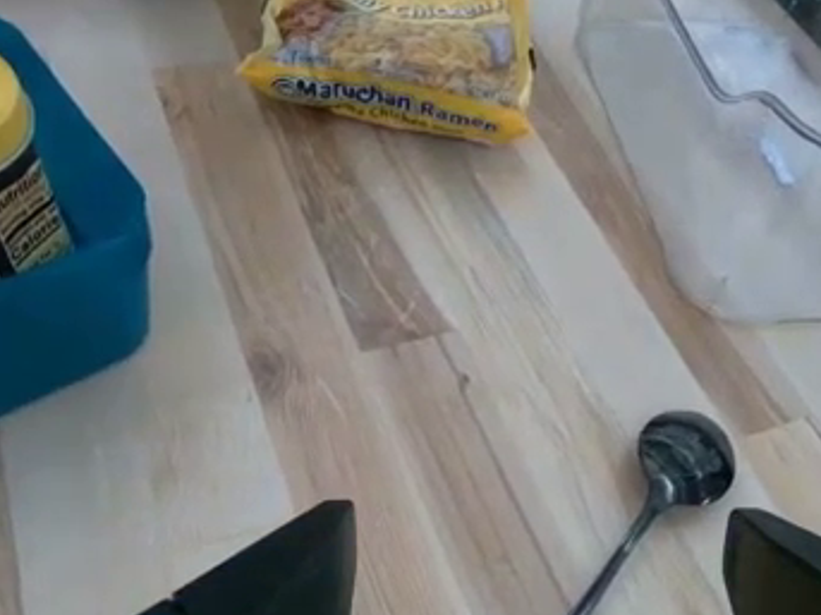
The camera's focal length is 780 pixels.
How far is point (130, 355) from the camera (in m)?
0.292
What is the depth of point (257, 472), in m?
0.277
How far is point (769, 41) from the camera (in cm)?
48.7
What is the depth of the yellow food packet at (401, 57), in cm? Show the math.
Physical span ≈ 13.3 cm
Edge pixels: (247, 57), (530, 57)
Apparent span = 530 - 247 = 283 px
Depth = focal length · physical span / apparent span = 780 · 13.3 / 283 = 36.7 cm
